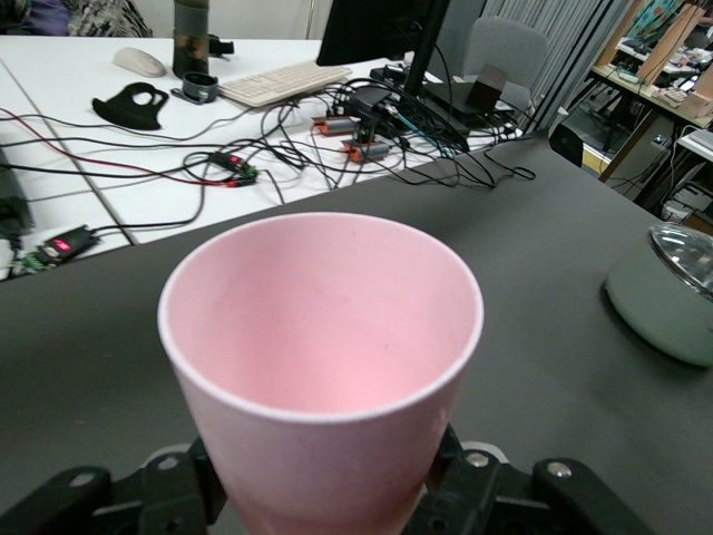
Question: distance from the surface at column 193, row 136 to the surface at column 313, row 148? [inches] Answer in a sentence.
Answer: A string stretched from the surface at column 193, row 136 to the surface at column 313, row 148 would measure 9.3 in.

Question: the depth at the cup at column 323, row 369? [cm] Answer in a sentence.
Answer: The distance from the camera to the cup at column 323, row 369 is 14.8 cm.

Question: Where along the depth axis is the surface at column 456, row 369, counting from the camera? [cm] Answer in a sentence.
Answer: From the lens, the surface at column 456, row 369 is about 8.4 cm away.

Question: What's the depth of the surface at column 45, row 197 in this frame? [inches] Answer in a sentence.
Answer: Along the camera's viewing axis, the surface at column 45, row 197 is 23.8 in out.

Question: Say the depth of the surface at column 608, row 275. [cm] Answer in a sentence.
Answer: The surface at column 608, row 275 is at a depth of 81.3 cm.

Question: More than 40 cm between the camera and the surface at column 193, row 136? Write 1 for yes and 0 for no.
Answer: 1

